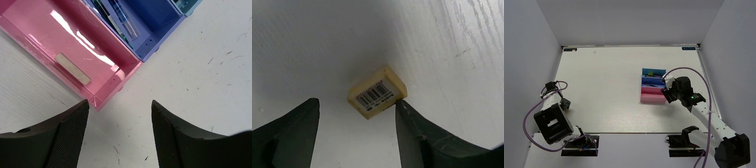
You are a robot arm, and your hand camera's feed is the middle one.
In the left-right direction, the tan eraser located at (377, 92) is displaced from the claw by 1.3 cm right.
